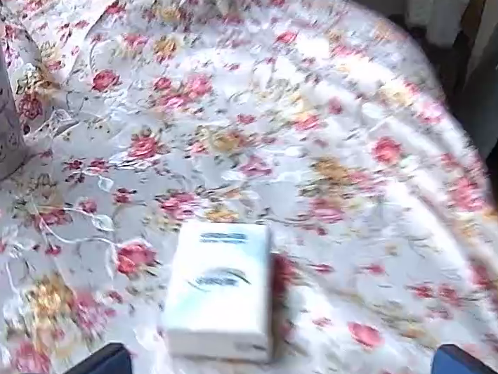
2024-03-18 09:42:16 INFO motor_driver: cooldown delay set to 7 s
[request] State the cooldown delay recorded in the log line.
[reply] The cooldown delay is 7 s.
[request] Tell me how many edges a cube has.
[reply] A cube has 12 edges.
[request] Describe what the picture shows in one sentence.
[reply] A small white and pale blue box lies on a pale cloth printed with red, pink and yellow flowers, with dark tips at the bottom edge of the view.
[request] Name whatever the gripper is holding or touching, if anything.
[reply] Nothing
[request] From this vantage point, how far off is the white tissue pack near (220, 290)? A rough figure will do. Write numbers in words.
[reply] Twenty-six centimetres
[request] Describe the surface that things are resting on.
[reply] It is a pale cloth with a floral print.
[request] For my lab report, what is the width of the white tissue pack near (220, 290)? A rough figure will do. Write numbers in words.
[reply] Five centimetres
